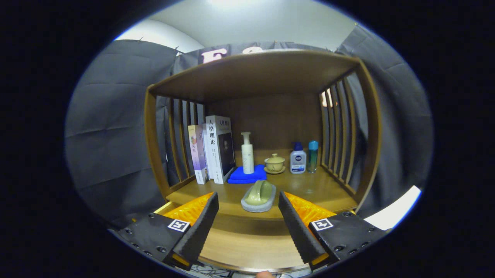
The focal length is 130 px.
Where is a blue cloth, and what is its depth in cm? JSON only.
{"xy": [239, 178], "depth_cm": 43.4}
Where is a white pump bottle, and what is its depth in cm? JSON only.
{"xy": [246, 148], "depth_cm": 48.0}
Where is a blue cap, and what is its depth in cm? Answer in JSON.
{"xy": [313, 144], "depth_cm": 43.0}
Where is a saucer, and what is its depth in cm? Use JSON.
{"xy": [265, 168], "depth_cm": 52.1}
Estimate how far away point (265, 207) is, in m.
0.253
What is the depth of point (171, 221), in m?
0.061
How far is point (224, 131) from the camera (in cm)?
47.8
